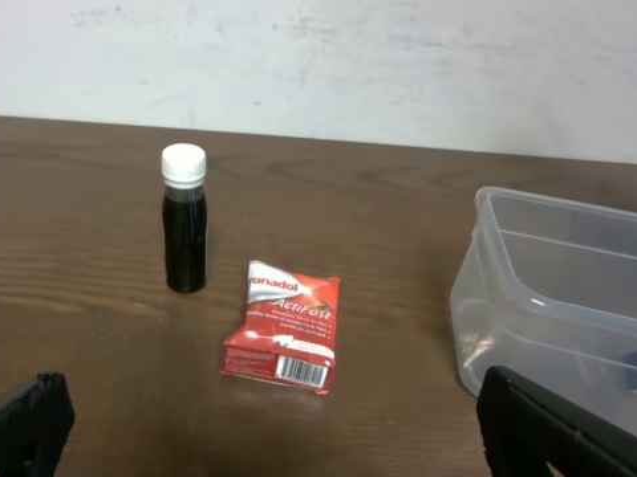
The approach depth from the fingertips to the container at pixel (593, 266) is about 9 in.
Seen from the wrist camera, the container at pixel (593, 266) is offset from the fingertips by 11 in right.
The side of the gripper that the white cap is on is the left.
